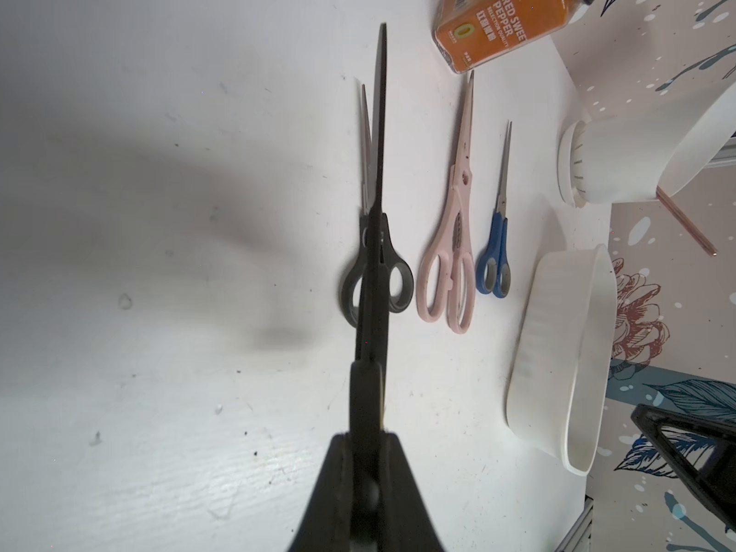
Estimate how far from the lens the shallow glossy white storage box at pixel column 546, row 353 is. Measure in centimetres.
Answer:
~34.1 centimetres
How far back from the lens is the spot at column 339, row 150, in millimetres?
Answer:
~182 millimetres
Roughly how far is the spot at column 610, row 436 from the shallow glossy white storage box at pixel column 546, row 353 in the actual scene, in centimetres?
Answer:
~57.5 centimetres
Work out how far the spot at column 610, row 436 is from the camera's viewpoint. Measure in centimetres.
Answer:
~71.2 centimetres
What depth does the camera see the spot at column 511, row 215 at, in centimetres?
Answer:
~34.6 centimetres
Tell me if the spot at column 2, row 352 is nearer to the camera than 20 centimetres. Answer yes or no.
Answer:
yes
